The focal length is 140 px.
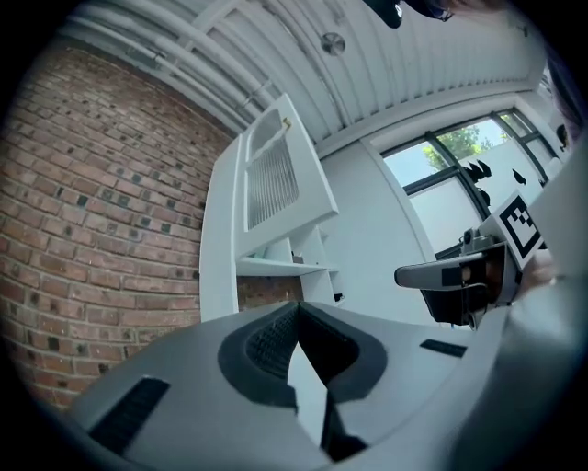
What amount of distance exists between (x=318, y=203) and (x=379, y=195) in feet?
4.412

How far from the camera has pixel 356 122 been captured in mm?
1476

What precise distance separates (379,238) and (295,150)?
3.850ft

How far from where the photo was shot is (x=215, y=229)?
1.504ft

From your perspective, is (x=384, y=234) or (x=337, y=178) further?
(x=337, y=178)

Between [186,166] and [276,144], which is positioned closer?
[276,144]

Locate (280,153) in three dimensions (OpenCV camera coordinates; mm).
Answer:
(-44, -225, 363)

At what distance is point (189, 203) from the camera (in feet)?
1.884

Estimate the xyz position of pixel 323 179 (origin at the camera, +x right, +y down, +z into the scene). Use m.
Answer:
(0.052, -0.099, 0.250)

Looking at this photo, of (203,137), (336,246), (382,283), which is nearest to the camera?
(203,137)

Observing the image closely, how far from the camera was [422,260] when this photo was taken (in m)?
0.922

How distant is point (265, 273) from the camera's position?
72.2cm

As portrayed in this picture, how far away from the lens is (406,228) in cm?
105.8

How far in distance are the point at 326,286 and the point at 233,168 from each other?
859 millimetres

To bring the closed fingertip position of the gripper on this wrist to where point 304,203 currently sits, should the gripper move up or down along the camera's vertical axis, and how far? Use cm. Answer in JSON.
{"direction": "up", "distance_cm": 10.7}

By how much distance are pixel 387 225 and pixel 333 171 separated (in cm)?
92.8

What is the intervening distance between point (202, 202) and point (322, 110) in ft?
5.458

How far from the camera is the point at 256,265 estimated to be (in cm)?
48.5

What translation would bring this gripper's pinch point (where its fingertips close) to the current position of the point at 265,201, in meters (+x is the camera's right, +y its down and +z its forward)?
(-0.086, -0.132, 0.243)

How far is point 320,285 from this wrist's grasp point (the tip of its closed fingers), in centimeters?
87.7

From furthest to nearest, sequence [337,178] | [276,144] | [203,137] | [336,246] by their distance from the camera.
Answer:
[337,178], [336,246], [203,137], [276,144]

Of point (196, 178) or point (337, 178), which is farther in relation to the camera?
point (337, 178)

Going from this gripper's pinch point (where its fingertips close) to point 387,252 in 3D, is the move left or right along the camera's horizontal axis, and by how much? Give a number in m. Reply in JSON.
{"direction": "right", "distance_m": 0.799}

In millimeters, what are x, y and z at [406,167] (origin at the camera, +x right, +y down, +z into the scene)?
(1441, -838, 1434)

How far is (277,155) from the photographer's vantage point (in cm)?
36.9

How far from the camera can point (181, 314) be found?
1.278ft

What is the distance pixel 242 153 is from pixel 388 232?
4.201ft
